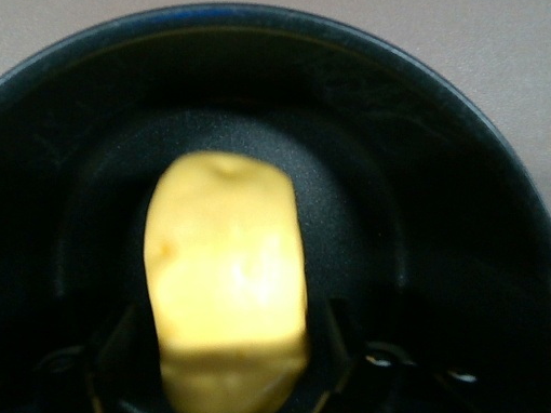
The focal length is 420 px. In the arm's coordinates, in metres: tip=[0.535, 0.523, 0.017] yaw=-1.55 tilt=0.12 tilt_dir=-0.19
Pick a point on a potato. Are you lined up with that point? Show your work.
Potato: pixel (224, 269)
Going straight down, the gripper lands at: (232, 314)
Offset right in the image ≈ 0.000 m
Offset up in the image ≈ 0.026 m
Image right, in the arm's axes = (cos(yaw), sin(yaw)) = (cos(-1.55), sin(-1.55)) = (0.021, -1.000)
Image up, in the arm's axes = (-sin(yaw), cos(yaw)) = (1.000, 0.021)
Move = offset right × image right + offset up × image up = 0.000 × (0.021, -1.000) + 0.026 × (1.000, 0.021) = (0.026, 0.001) m
Target = tip + move = (0.535, 0.523) + (0.026, 0.001) = (0.561, 0.524) m
Length of the move = √(0.026² + 0.001²) = 0.026 m
Lined up (within 0.02 m)? 0.026 ≥ 0.02, so no
